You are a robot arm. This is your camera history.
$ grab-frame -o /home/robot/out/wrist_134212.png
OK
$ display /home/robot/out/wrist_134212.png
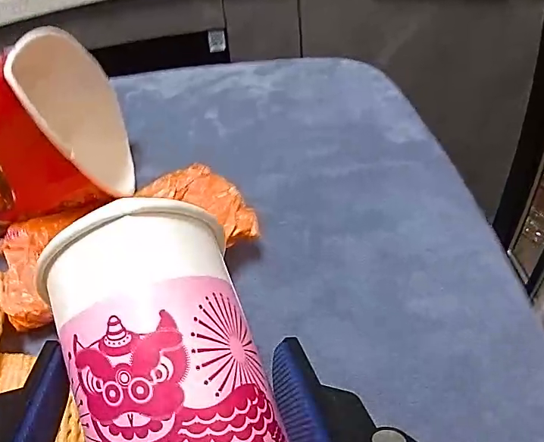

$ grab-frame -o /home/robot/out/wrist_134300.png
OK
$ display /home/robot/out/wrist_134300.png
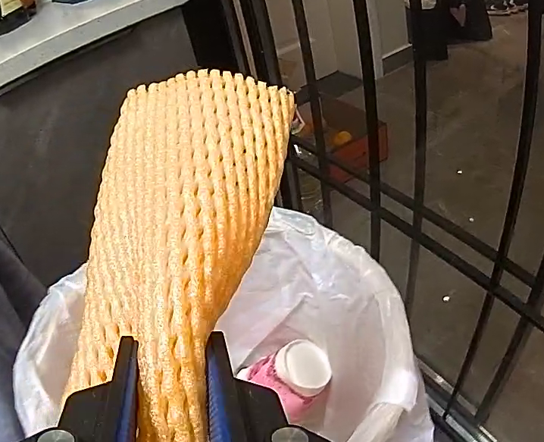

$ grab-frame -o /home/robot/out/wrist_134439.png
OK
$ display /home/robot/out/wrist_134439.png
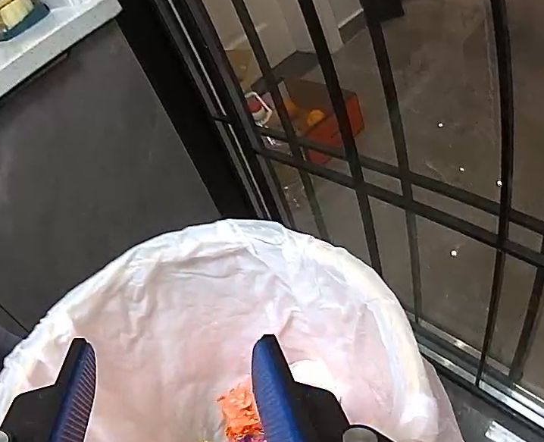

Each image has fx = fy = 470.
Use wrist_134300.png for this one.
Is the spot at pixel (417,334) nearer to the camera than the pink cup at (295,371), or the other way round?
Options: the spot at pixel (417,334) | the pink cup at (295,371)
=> the pink cup at (295,371)
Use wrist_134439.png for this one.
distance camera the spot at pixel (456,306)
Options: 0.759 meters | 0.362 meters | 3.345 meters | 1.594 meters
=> 0.759 meters
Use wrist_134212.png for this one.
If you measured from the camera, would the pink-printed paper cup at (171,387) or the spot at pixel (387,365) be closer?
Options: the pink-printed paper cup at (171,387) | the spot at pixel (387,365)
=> the pink-printed paper cup at (171,387)
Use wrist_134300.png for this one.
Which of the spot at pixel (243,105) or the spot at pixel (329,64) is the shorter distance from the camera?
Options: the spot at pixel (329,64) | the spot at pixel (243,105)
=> the spot at pixel (243,105)
